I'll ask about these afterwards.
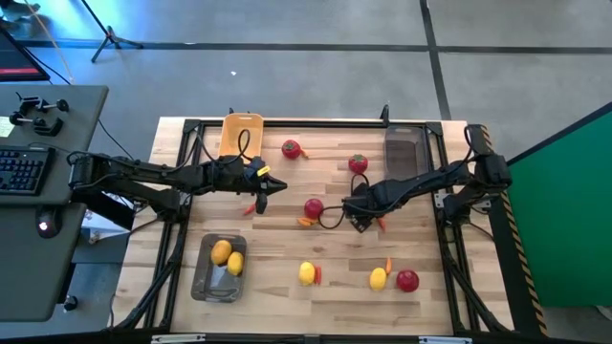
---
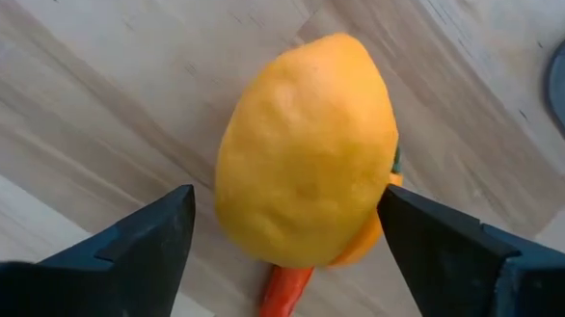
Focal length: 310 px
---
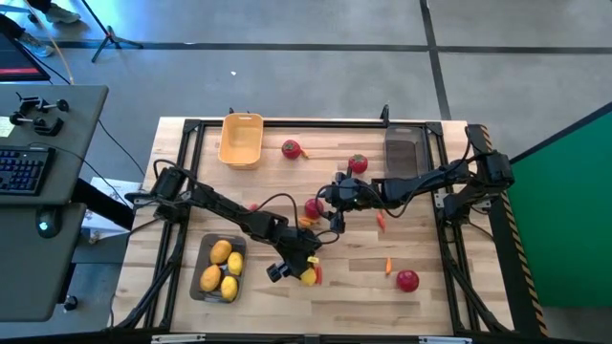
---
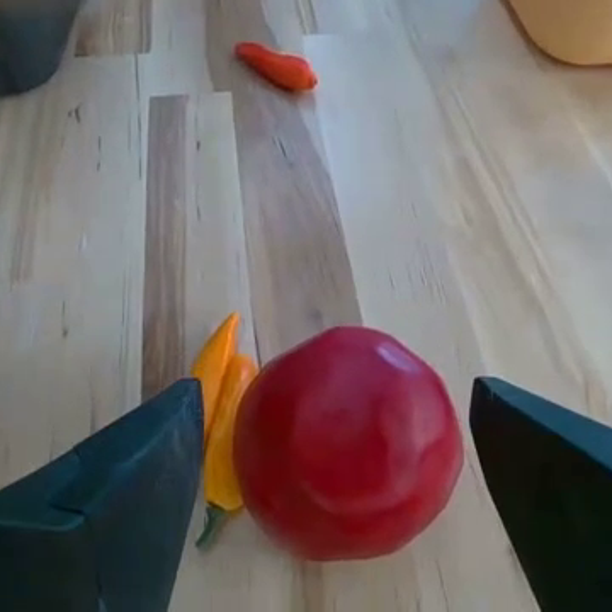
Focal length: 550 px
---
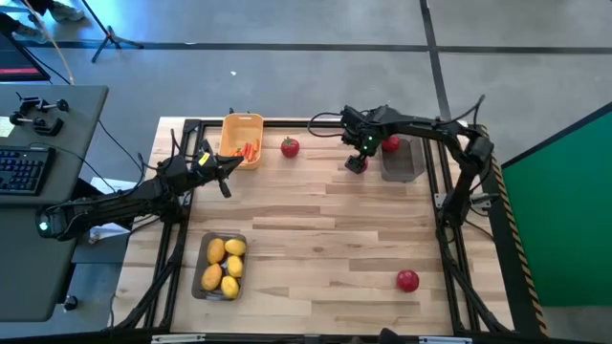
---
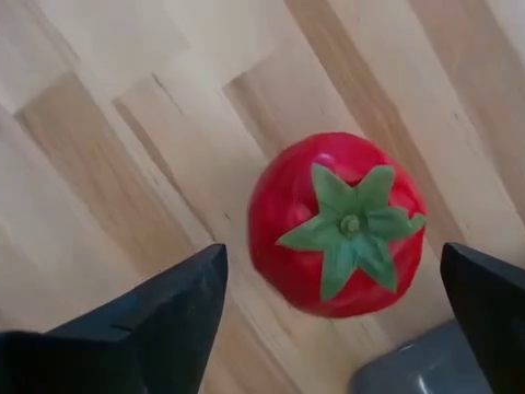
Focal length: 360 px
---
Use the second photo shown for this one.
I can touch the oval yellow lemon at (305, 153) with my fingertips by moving 0.1 centimeters right, 2.3 centimeters up and 1.7 centimeters back.
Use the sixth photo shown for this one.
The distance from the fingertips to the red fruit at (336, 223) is 1.1 centimeters.
